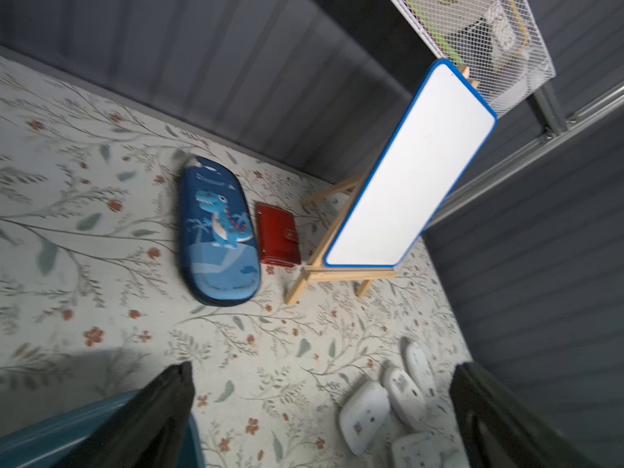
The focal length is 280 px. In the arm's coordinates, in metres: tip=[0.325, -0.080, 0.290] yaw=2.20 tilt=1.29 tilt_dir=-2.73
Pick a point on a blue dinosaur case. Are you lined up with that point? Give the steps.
Blue dinosaur case: at (221, 269)
Spot straight below the gripper: (143, 455)
Offset right in the image ~ 0.017 m
Offset up in the image ~ 0.178 m
Image right, in the arm's axes = (cos(yaw), sin(yaw)) = (cos(2.20), sin(2.20)) = (-0.589, 0.808)
Image up, in the arm's axes = (-sin(yaw), cos(yaw)) = (-0.808, -0.589)
Move = offset right * image right + offset up * image up = 0.017 * (-0.589, 0.808) + 0.178 * (-0.808, -0.589) = (-0.154, -0.091) m
Goal = tip + move = (0.325, -0.080) + (-0.154, -0.091) = (0.171, -0.171) m
Length of the move = sqrt((-0.154)**2 + (-0.091)**2) = 0.179 m
Lined up (within 0.02 m)? 0.179 >= 0.02, so no
